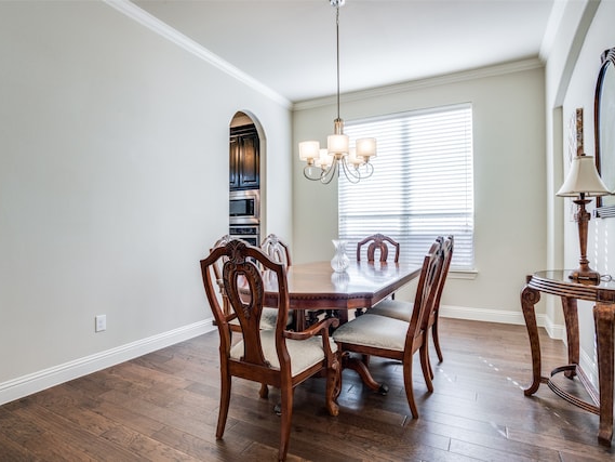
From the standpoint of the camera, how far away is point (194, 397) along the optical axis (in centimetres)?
226

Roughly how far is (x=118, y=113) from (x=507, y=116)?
3.88 metres

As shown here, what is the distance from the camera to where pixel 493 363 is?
9.34 ft

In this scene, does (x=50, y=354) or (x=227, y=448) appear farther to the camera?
(x=50, y=354)

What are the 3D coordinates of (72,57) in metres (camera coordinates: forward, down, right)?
(2.54, -1.21, -1.65)

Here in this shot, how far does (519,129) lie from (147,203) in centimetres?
385

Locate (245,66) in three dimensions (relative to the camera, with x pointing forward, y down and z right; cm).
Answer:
(403, -180, -68)

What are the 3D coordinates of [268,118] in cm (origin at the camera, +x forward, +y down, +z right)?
(476, -145, -51)

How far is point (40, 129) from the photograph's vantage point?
235cm

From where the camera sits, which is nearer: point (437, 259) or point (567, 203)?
point (437, 259)

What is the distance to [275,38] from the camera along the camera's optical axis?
341 centimetres

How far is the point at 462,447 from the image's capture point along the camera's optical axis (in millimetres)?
1754

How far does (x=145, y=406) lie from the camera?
2.14 meters

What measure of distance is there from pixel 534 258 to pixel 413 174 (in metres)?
1.58

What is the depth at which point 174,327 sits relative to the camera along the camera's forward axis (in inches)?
133

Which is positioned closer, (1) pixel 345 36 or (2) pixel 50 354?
(2) pixel 50 354

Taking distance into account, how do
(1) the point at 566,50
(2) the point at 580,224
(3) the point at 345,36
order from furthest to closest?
(3) the point at 345,36
(1) the point at 566,50
(2) the point at 580,224

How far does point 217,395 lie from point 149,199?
1737 millimetres

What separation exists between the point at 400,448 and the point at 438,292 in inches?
42.9

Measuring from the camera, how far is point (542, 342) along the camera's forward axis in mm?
3372

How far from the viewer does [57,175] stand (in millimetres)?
2439

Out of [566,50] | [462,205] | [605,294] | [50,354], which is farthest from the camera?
[462,205]

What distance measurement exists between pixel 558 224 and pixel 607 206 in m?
1.48
